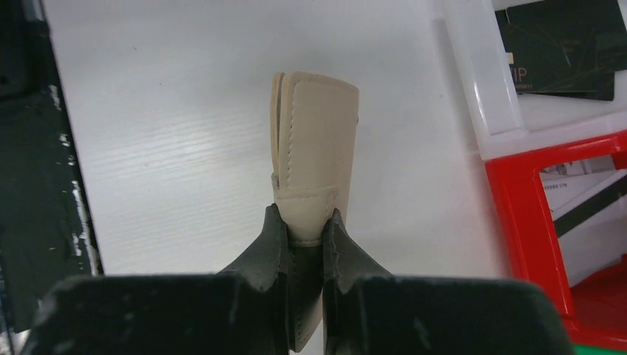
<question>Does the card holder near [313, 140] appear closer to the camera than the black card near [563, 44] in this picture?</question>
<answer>Yes.</answer>
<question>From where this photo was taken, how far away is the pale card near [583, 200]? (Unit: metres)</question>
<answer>0.237 metres.</answer>
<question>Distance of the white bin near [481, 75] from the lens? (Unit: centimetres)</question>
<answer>21.0 centimetres.</answer>
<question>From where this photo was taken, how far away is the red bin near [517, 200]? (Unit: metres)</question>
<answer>0.204 metres.</answer>
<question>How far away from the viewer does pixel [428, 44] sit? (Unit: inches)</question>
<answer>9.6 inches.</answer>
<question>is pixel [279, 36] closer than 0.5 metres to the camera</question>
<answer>Yes.</answer>
